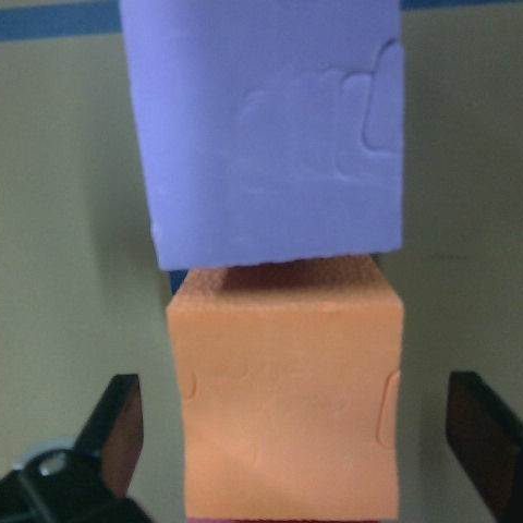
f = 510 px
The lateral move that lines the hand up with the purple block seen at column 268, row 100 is 0.008 m left.
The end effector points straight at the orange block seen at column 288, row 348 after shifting 0.003 m left and 0.021 m up.
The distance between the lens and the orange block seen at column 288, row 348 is 0.133 m.
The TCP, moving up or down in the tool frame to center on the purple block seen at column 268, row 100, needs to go 0.082 m up.
